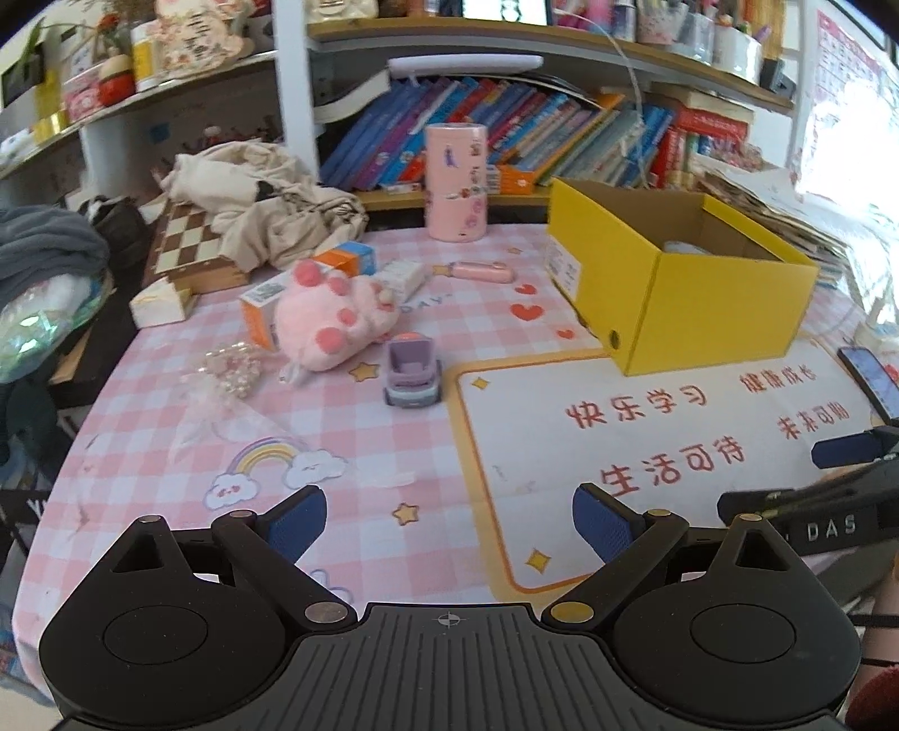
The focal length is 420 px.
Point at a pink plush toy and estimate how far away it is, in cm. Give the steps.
Location: (329, 315)
Edges: (320, 371), (347, 277)
Apparent span = √((347 − 320)² + (371 − 277)²) = 98 px
Actual span ≈ 7.9 cm
Depth = focal length × actual span / apparent span = 420 × 7.9 / 98 = 33.9 cm
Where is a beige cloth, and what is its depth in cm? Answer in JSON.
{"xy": [307, 219], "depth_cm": 48.7}
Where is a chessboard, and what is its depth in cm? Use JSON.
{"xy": [185, 247], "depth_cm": 44.5}
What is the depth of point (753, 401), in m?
0.321
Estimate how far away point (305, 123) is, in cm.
47.5
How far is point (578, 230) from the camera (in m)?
0.389
